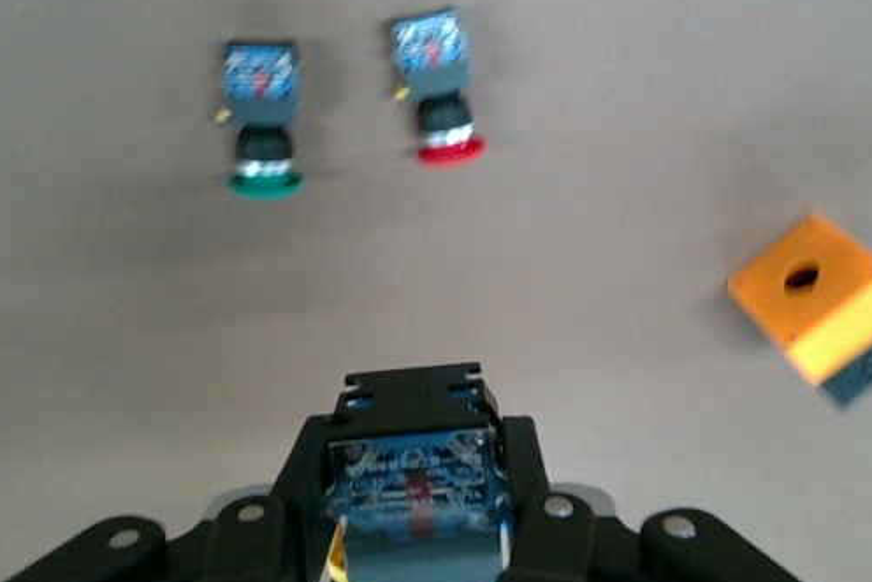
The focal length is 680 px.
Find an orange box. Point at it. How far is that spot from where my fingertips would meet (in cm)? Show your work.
Where the fingertips would meet: pixel (419, 450), depth ≈ 16.4 cm
Orange box: pixel (823, 301), depth ≈ 38.0 cm
Forward = object depth - fingertip depth = 38.0 - 16.4 = 21.6 cm
Right of the fingertips ≈ 21.2 cm
Down from the fingertips ≈ -0.5 cm
Straight-line distance = √(forward² + right² + down²) = √(21.6² + 21.2² + (-0.5)²) = 30.3 cm
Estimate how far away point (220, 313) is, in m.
0.41
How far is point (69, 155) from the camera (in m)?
0.36
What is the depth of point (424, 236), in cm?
40.6
